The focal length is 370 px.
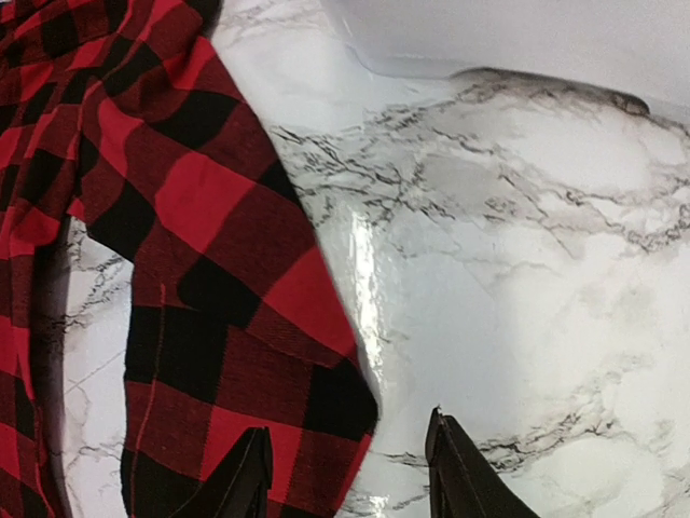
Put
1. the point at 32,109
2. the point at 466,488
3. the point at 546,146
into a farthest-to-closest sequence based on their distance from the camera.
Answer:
the point at 32,109 → the point at 546,146 → the point at 466,488

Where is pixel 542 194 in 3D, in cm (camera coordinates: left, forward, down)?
(-9.1, 14.6, -2.7)

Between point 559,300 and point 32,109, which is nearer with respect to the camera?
point 559,300

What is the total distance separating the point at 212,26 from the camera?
21.0 centimetres

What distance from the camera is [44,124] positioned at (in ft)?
0.680

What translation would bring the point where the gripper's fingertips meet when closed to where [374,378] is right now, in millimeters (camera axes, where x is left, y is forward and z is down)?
(-14, 49, -3)

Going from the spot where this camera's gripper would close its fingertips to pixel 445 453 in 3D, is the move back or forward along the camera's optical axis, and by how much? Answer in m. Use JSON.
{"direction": "back", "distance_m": 0.019}

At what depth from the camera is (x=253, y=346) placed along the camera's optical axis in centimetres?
14.9

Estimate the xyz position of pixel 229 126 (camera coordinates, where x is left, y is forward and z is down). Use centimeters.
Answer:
(5.3, 17.1, -6.4)

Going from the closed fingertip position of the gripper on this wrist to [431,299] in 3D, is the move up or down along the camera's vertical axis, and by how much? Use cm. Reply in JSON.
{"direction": "up", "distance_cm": 3.4}

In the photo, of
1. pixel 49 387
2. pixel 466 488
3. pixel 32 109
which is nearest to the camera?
pixel 466 488

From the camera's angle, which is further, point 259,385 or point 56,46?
point 56,46

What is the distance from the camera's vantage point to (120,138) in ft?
0.555

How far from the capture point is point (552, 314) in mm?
134

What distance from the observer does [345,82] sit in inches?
6.98

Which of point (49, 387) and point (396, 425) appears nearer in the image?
point (396, 425)

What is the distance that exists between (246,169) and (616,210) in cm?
17.1

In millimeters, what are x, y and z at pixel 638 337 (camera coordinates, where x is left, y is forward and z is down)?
(-133, 123, 35)

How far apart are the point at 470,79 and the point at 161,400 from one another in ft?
0.710

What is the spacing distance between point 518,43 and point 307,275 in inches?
5.10

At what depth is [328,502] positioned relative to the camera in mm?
132

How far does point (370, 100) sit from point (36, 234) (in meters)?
0.204

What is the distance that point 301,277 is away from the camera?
0.474 ft

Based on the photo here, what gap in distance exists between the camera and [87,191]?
0.610 ft

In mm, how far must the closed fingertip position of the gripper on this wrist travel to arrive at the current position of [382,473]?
56

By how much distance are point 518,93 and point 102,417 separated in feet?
0.903

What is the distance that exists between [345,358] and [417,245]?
0.179 feet
